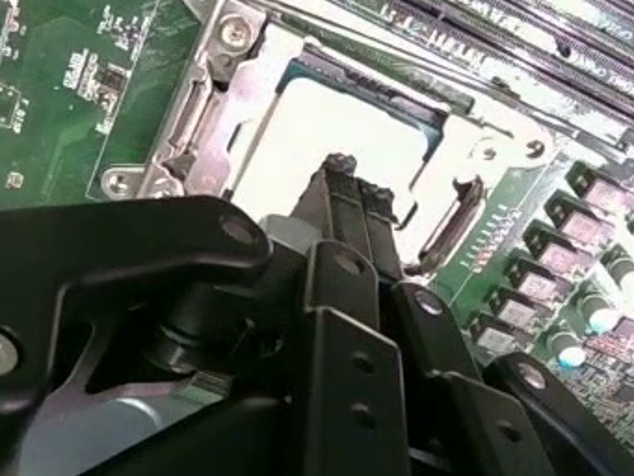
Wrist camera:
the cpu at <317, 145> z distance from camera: 183 mm
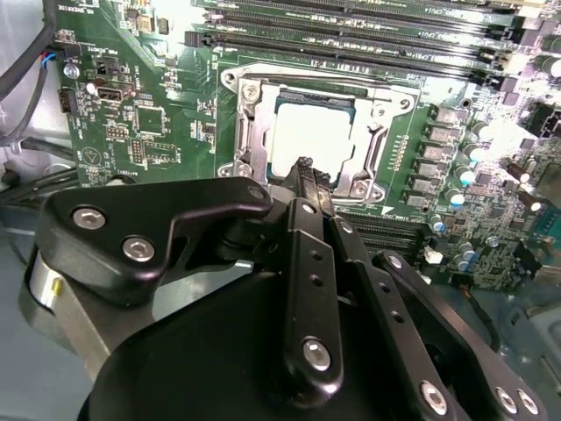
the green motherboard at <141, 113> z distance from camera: 199 mm
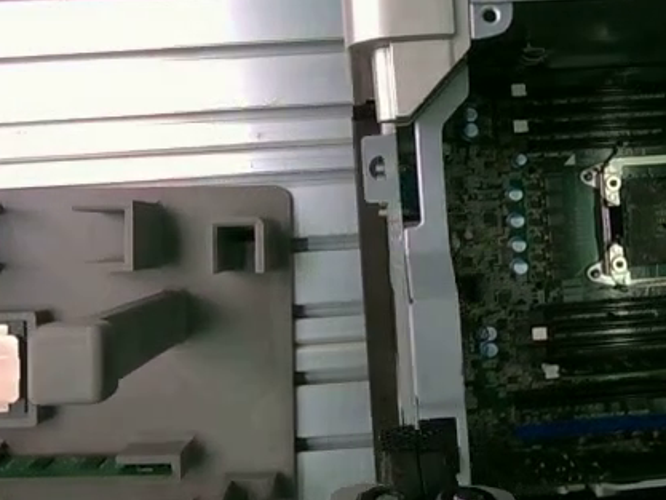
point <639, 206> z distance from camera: 352 mm
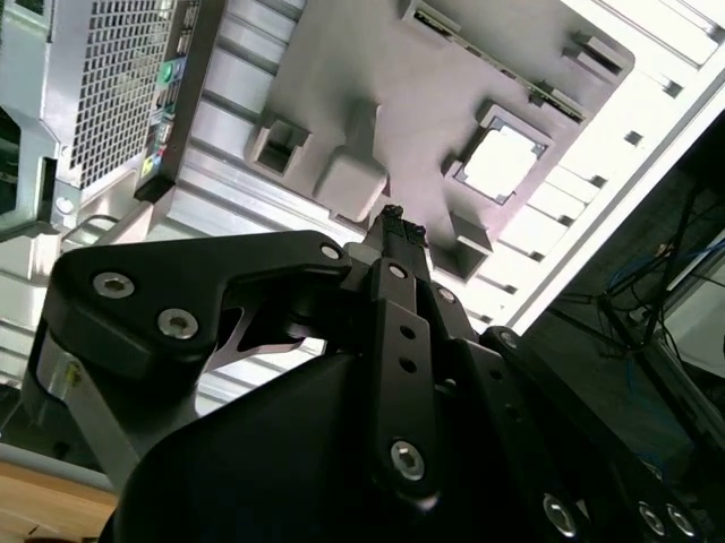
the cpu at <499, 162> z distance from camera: 334 mm
